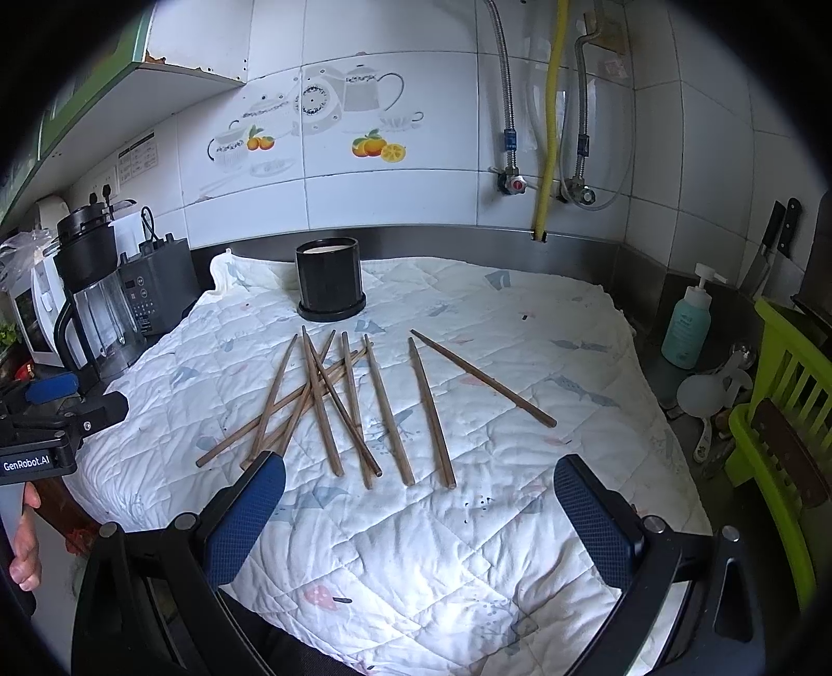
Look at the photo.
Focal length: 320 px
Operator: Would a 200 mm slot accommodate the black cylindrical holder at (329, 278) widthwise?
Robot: yes
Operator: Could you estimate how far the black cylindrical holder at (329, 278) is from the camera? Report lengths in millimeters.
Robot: around 449 mm
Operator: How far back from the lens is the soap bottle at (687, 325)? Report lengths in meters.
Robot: around 0.348 m
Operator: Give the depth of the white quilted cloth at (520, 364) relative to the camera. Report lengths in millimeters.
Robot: around 374 mm
